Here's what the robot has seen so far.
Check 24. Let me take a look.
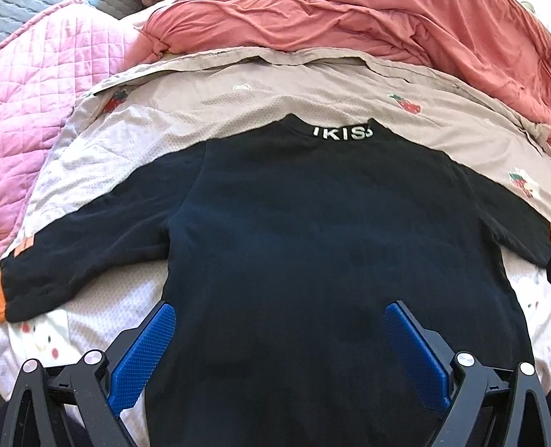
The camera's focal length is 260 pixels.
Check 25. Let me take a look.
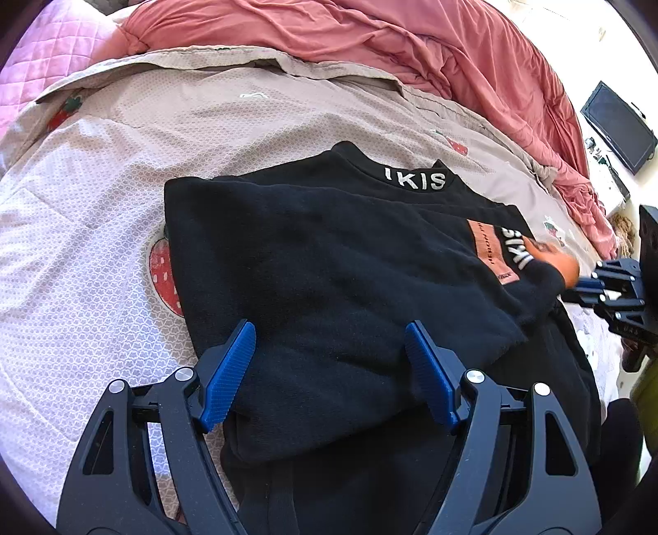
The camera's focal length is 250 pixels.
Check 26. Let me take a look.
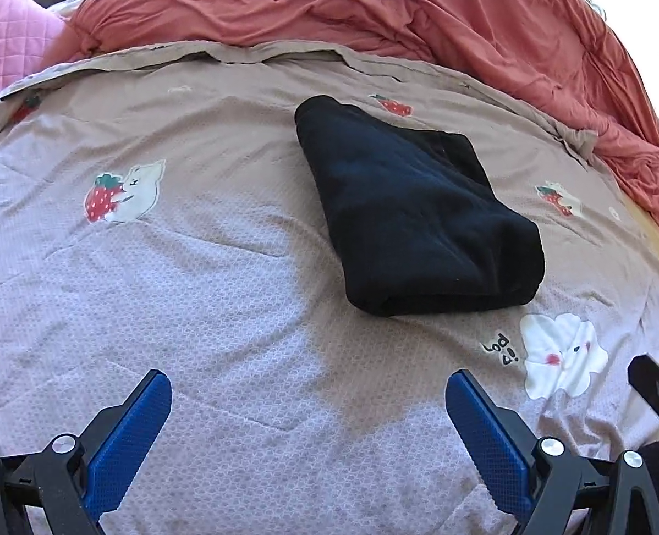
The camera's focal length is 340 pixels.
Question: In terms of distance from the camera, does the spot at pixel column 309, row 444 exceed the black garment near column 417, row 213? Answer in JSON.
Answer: {"result": false}

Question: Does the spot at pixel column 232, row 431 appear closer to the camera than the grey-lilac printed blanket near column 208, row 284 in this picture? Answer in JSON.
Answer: {"result": true}

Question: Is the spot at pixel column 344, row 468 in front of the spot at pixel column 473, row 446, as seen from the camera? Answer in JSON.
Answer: {"result": false}

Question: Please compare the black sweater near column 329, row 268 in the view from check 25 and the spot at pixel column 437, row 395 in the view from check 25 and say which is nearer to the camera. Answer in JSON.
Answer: {"result": "spot at pixel column 437, row 395 in the view from check 25"}

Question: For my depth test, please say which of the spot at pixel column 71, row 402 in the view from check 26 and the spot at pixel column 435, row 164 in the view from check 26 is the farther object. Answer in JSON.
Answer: {"result": "spot at pixel column 435, row 164 in the view from check 26"}

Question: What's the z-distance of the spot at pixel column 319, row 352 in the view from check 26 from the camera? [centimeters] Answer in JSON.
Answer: {"result_cm": 21.8}

